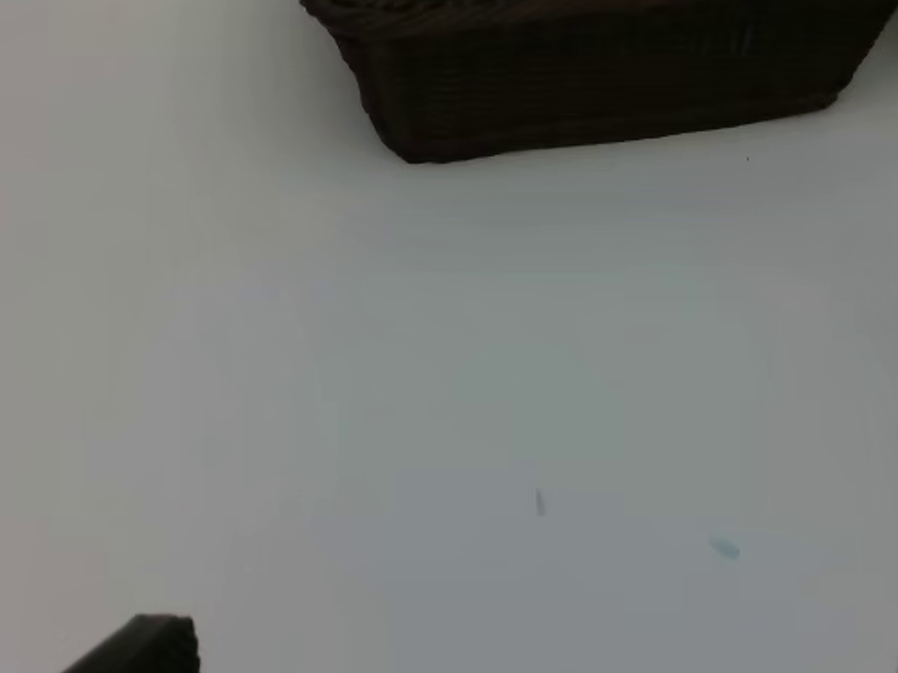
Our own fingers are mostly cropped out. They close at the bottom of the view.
- claw alignment to the dark brown basket seen at (618, 67): right by 1.7 in / up by 0.5 in
- the dark brown basket seen at (618, 67) ahead of fingertips along the gripper's axis: 15.7 in
